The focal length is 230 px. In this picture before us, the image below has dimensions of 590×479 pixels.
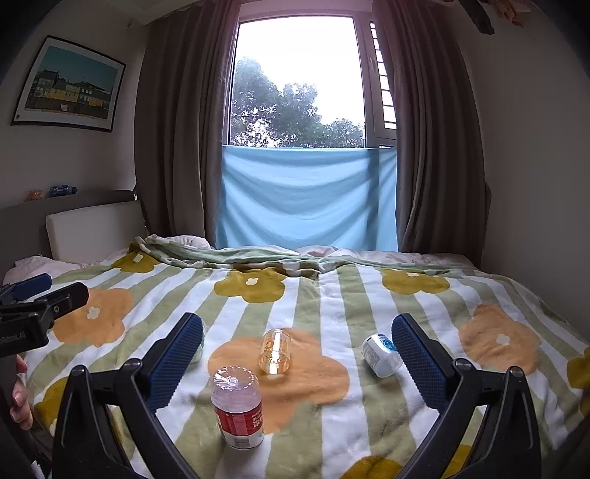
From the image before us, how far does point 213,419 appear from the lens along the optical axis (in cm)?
26.5

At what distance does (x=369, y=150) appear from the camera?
1.16m

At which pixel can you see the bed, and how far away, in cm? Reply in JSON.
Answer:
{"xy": [424, 295], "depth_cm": 58.1}

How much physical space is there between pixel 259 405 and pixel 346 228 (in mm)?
1152

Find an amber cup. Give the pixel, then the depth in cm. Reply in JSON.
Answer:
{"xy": [275, 354], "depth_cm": 39.2}

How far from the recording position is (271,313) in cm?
58.9

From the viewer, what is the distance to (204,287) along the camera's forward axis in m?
0.70

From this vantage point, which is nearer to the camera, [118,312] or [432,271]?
[118,312]

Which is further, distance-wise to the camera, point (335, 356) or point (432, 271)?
point (432, 271)

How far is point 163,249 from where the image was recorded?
87.2 centimetres

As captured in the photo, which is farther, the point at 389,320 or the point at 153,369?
the point at 389,320

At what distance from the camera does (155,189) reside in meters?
1.10

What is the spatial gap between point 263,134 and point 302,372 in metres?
1.26

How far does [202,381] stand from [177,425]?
0.362ft

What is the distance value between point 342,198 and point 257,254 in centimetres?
62.4

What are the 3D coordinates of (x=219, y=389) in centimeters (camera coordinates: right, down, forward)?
(-8.6, 15.6, 21.4)

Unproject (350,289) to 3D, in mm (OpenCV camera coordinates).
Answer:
(169, 114, 671)

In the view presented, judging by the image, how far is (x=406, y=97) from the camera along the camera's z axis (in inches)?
34.86

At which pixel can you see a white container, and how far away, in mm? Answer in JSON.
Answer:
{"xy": [382, 356], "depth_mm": 346}

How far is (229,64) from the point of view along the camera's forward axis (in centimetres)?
95.2
